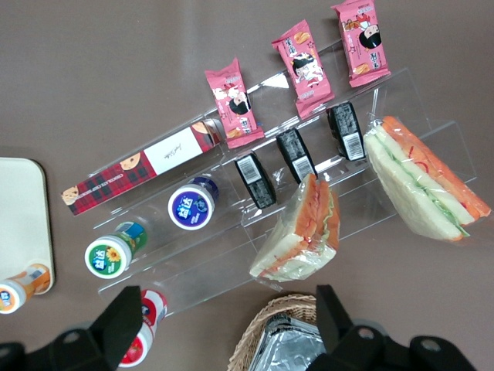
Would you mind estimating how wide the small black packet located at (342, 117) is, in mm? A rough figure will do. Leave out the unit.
34
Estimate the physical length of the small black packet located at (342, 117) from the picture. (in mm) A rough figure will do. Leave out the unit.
70
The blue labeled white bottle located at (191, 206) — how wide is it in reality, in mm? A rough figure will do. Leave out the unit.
54
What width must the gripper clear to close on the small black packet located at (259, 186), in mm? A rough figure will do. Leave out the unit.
30
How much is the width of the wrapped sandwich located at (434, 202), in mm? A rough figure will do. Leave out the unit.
70
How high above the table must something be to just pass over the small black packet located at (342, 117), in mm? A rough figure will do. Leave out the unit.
145
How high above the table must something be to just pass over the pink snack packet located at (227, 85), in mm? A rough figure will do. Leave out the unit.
67
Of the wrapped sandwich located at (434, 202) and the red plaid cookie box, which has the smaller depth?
wrapped sandwich
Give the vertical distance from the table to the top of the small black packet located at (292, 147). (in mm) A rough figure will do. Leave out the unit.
144
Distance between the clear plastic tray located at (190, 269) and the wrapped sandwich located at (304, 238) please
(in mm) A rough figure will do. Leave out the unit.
344
